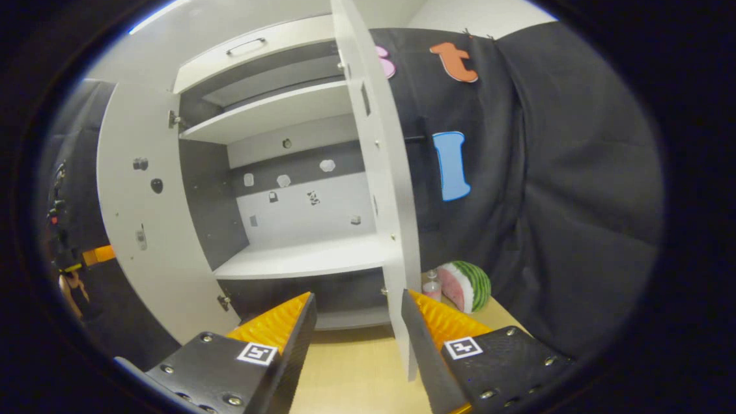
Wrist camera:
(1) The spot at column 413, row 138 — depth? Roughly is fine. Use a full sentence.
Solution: The depth at the spot at column 413, row 138 is 741 millimetres.
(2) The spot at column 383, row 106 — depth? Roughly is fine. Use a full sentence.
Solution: The depth at the spot at column 383, row 106 is 149 millimetres.
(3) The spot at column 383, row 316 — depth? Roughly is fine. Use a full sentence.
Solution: The depth at the spot at column 383, row 316 is 539 millimetres.
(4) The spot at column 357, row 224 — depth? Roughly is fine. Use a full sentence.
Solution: The depth at the spot at column 357, row 224 is 712 millimetres.
